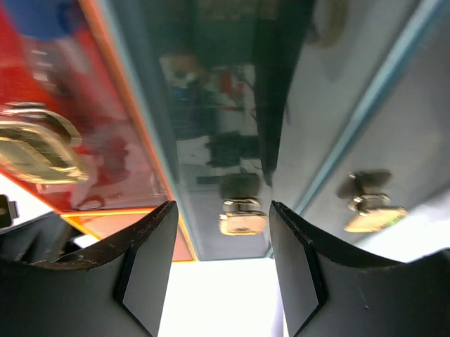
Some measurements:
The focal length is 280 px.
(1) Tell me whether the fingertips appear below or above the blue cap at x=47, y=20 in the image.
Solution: Below.
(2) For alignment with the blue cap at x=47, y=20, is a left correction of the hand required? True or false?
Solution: True.
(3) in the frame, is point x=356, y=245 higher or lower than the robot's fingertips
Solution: Lower.
